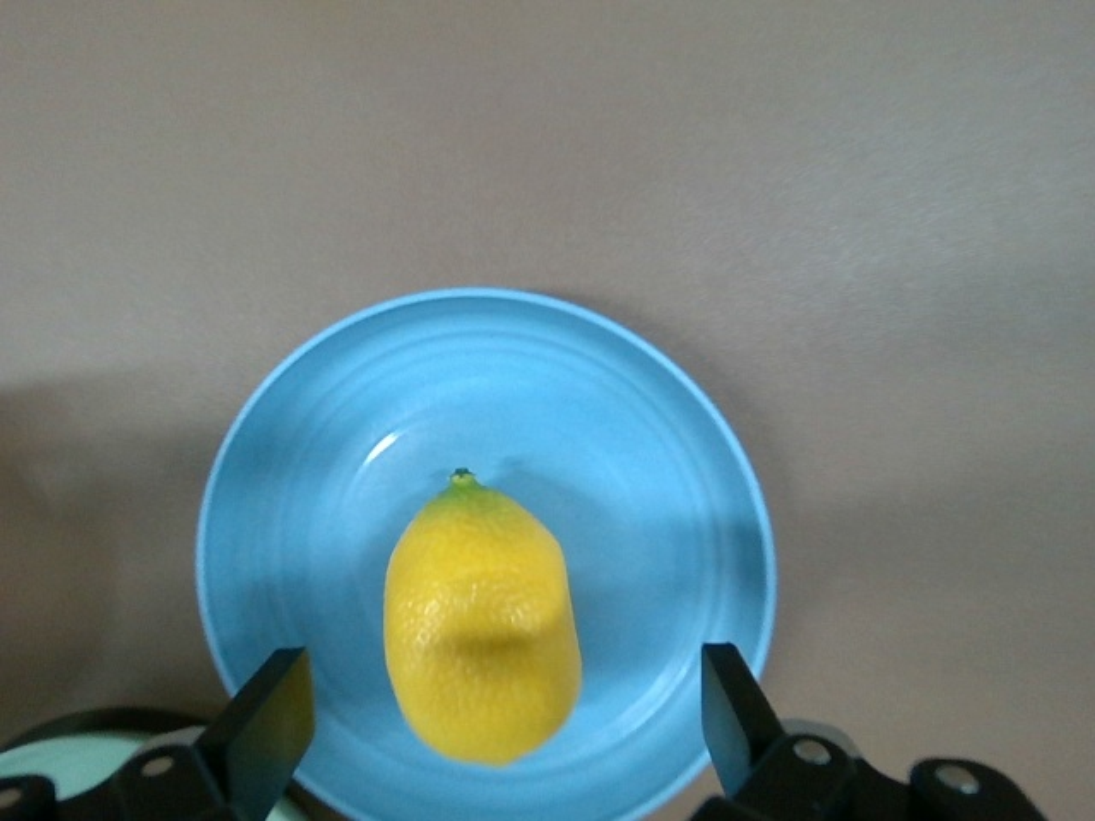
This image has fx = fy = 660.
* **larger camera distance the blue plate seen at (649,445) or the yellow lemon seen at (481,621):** the blue plate
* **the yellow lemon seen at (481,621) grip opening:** 5.6 centimetres
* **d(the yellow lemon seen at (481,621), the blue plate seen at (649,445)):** 8.2 centimetres
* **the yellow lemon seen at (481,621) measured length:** 8.7 centimetres
